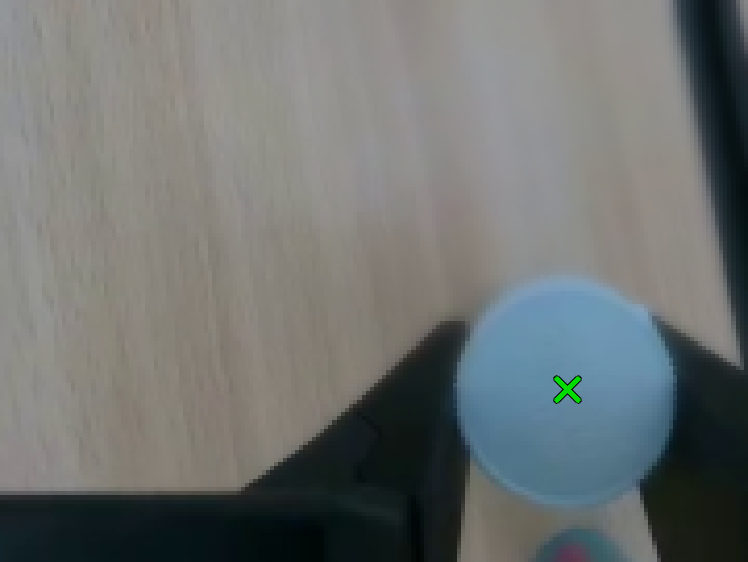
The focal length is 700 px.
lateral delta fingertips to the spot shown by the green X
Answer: Right: 0.1 cm
